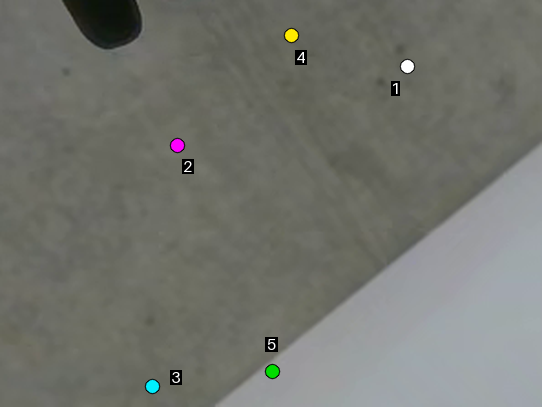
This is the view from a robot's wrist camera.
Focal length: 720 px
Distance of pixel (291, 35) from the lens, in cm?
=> About 68.6 cm.
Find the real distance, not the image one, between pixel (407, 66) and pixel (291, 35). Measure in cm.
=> About 12.1 cm.
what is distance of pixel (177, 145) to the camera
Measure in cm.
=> About 67.1 cm.
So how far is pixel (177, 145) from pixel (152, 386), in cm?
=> About 21.9 cm.
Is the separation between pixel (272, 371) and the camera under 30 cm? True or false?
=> False.
